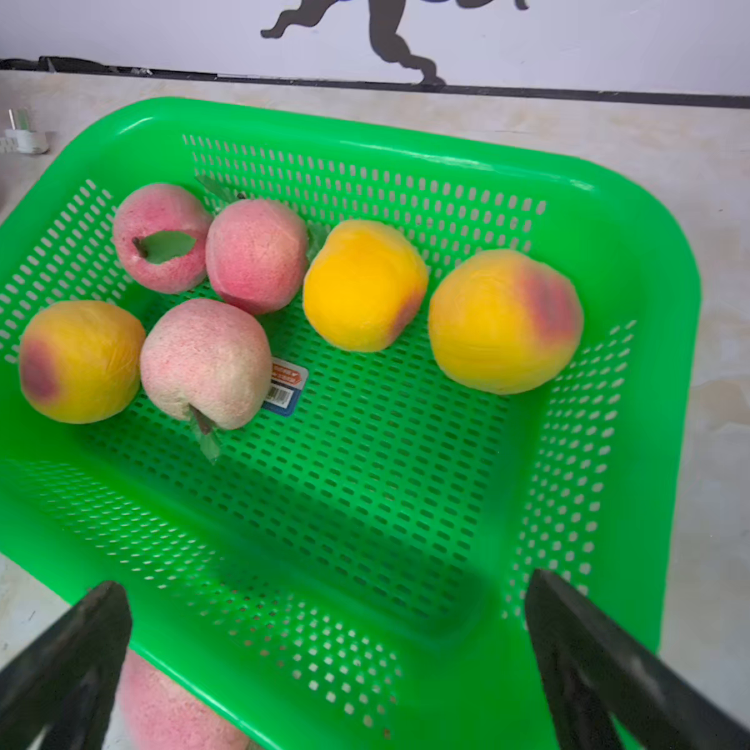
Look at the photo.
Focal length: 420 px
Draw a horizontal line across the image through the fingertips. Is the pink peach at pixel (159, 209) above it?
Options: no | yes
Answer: yes
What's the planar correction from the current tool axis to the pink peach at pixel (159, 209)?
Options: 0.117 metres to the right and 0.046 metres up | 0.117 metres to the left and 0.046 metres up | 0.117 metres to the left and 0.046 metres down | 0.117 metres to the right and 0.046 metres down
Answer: 0.117 metres to the left and 0.046 metres up
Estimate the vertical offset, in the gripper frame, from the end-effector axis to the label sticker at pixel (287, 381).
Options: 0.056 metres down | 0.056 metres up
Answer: 0.056 metres down
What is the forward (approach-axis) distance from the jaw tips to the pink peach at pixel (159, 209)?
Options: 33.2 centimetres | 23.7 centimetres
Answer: 23.7 centimetres
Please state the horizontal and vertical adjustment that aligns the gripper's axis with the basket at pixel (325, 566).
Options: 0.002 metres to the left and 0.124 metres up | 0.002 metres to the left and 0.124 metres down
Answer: 0.002 metres to the left and 0.124 metres down
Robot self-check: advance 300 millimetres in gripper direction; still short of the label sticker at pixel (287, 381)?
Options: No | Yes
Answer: No
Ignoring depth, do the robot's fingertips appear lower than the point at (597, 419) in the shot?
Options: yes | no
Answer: yes
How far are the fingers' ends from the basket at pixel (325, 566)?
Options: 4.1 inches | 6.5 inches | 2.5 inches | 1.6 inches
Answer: 6.5 inches
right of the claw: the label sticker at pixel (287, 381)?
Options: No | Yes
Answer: No
